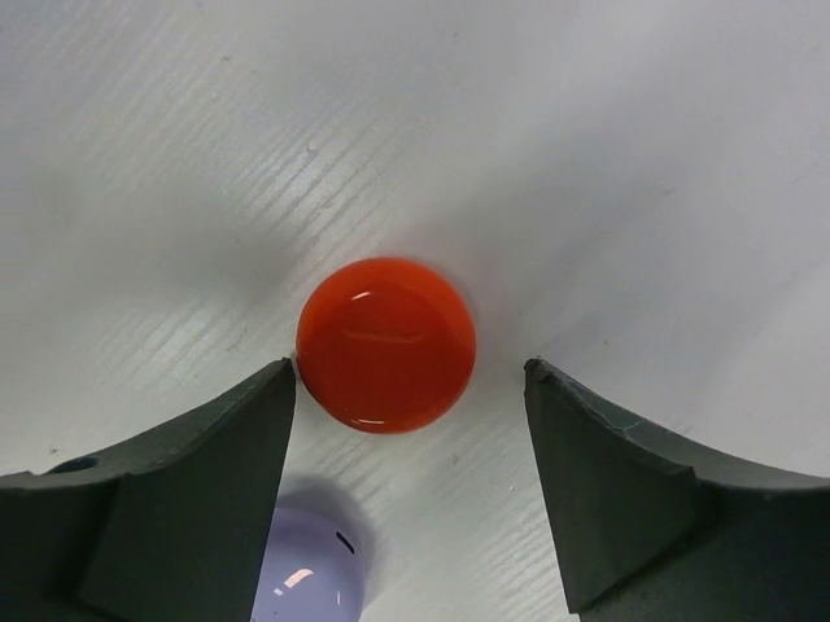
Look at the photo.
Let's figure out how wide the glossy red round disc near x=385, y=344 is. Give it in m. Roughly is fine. 0.05 m
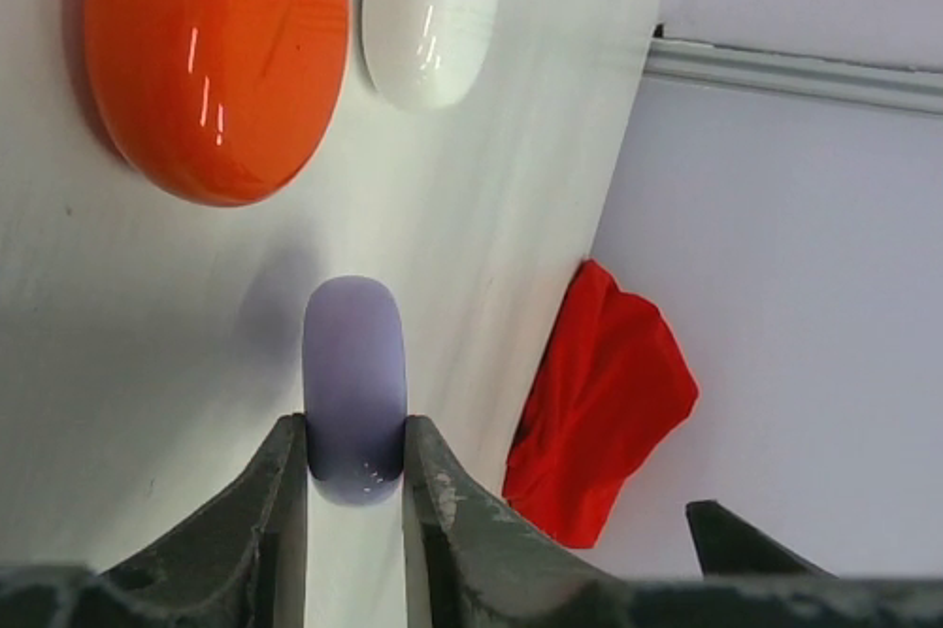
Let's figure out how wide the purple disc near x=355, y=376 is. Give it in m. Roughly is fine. 0.02 m
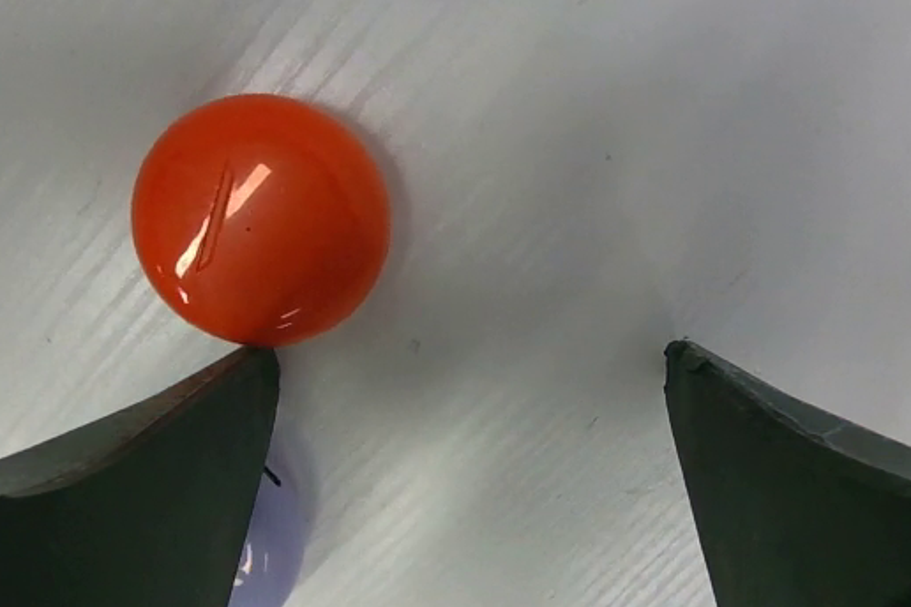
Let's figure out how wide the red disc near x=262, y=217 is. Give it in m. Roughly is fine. 0.05 m
